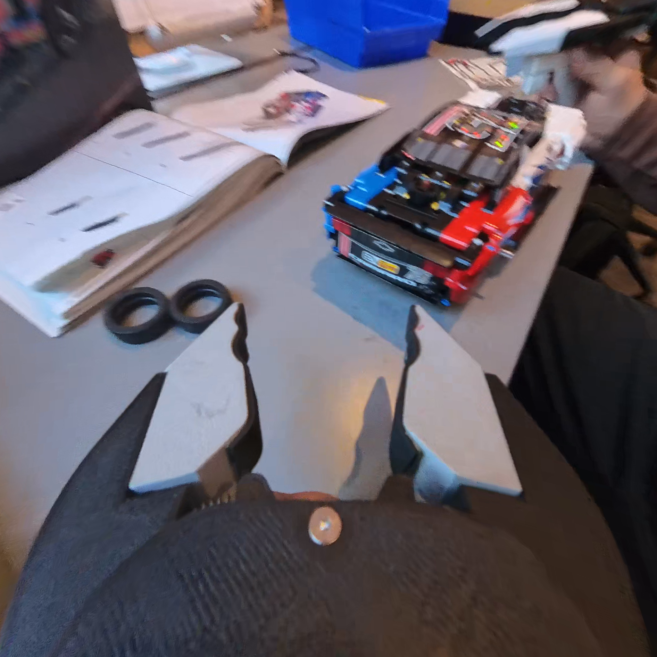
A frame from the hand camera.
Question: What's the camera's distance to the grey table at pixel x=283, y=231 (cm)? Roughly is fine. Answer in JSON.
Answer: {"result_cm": 27}

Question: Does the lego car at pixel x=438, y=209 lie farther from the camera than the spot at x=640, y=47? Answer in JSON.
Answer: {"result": false}

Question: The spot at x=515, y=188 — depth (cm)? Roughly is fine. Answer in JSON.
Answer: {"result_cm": 20}

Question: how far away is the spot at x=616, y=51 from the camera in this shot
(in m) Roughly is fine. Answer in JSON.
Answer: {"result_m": 0.30}

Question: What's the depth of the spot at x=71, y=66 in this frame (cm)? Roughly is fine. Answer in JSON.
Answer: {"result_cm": 29}

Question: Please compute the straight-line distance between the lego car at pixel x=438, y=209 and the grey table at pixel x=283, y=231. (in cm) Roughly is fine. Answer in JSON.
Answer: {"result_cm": 14}

